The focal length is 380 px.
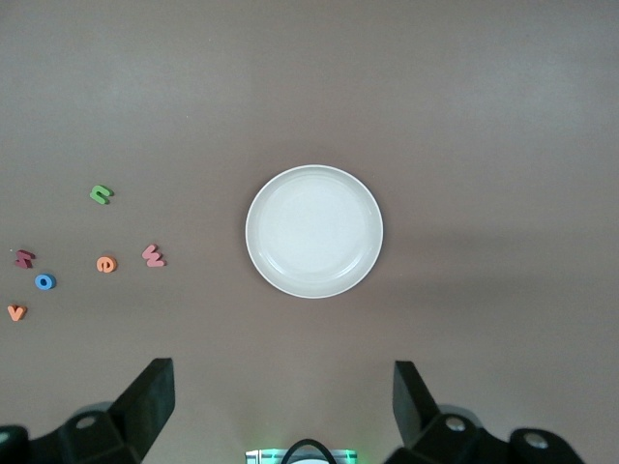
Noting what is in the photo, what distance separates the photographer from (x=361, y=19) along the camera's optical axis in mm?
498

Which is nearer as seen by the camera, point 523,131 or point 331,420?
point 523,131

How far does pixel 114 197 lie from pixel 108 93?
146mm

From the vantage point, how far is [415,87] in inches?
20.45

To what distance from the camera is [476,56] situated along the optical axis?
511mm

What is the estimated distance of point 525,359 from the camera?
2.032ft

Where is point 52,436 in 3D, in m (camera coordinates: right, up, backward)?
(-0.073, -0.058, -0.105)

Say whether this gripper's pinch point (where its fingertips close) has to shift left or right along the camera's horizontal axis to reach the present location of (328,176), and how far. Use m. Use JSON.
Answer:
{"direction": "right", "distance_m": 0.034}

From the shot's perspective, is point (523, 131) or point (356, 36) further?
point (523, 131)

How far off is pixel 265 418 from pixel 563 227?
0.574m

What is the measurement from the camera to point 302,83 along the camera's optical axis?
516 millimetres

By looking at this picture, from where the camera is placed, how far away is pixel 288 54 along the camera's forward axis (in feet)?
1.664

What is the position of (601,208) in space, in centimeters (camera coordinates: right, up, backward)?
(44.0, 3.8, -56.3)

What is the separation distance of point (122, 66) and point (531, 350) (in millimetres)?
762

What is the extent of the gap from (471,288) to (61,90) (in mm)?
668

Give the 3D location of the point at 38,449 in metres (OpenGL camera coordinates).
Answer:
(-0.075, -0.059, -0.101)

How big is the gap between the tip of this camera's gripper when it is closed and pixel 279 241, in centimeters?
40.4

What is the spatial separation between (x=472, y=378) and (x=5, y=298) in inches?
30.21

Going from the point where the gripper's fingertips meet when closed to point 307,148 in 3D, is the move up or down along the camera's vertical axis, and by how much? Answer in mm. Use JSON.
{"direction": "up", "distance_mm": 182}

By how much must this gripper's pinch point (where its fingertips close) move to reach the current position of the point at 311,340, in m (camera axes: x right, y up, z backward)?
(0.011, -0.115, -0.444)

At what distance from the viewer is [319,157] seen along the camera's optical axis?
0.541 m

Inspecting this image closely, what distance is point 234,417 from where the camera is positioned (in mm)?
641

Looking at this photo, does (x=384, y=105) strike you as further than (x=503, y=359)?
No

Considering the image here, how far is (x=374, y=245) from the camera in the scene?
0.554 metres

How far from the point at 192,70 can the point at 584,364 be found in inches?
30.45
